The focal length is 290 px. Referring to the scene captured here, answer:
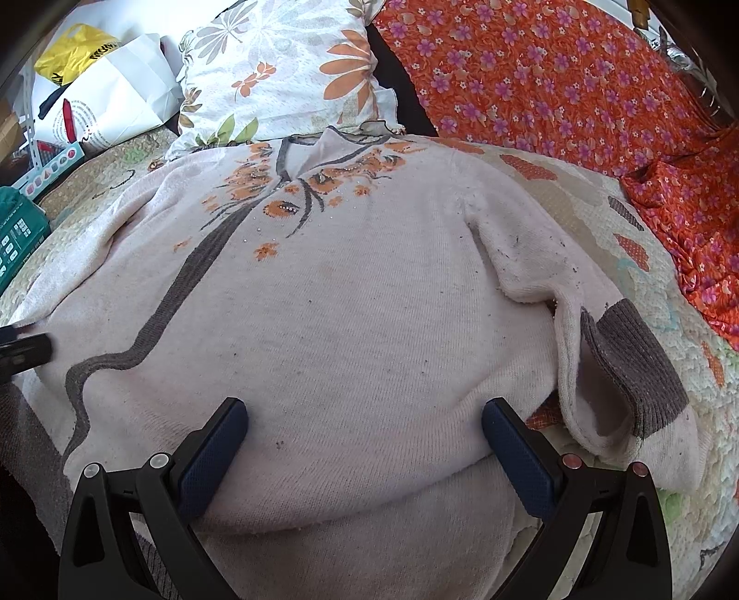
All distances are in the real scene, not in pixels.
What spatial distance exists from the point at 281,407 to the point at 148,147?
0.805 m

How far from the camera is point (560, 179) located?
0.960 feet

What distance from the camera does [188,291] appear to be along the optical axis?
0.155 m

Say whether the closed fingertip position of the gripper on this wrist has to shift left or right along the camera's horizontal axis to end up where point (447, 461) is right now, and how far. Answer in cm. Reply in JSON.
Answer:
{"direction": "right", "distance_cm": 2.8}

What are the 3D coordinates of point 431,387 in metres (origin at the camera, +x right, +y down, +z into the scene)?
(0.028, 0.029, 0.114)

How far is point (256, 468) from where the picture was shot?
8.5cm

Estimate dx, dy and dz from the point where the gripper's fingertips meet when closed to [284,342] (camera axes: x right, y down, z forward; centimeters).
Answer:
(-3.9, -2.5, 0.1)

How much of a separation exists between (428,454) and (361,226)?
150 mm

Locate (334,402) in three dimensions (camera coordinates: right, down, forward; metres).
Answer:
(-0.012, 0.034, 0.110)

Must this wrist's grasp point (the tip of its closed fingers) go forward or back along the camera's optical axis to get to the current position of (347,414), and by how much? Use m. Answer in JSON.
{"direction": "back", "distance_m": 0.022}

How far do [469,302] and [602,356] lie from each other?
0.250 ft

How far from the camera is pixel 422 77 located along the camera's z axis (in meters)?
0.353

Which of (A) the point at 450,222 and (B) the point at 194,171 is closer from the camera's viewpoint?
(A) the point at 450,222

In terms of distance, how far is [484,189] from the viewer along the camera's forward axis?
22.4cm

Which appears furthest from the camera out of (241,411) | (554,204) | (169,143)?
(169,143)

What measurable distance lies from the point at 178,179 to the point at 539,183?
469 mm

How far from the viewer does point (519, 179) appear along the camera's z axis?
27.7cm

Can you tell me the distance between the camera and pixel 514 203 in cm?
19.3

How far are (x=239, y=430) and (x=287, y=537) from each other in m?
0.043

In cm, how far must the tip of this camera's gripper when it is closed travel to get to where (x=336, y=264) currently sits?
7.9

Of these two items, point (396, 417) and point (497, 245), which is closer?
point (396, 417)

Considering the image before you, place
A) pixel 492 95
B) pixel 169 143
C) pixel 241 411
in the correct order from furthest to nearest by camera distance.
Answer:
pixel 169 143 > pixel 492 95 > pixel 241 411

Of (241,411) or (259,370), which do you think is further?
(259,370)

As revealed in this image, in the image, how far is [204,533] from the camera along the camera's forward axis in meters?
0.066

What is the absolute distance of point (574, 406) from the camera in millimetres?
97

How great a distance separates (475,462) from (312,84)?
1.572 ft

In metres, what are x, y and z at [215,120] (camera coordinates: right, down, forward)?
(-0.264, -0.351, 0.361)
